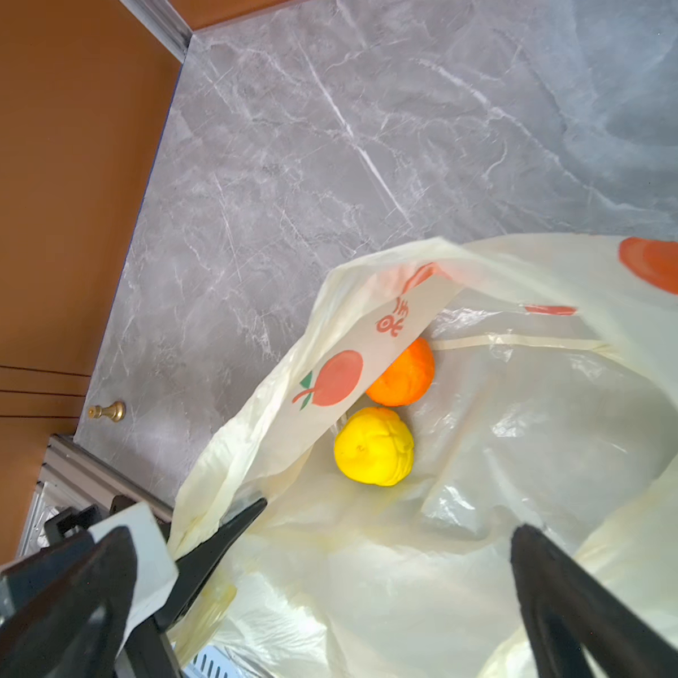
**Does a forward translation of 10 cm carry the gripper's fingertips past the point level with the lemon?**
No

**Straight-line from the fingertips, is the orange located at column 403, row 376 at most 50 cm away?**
Yes

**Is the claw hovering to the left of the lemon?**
Yes

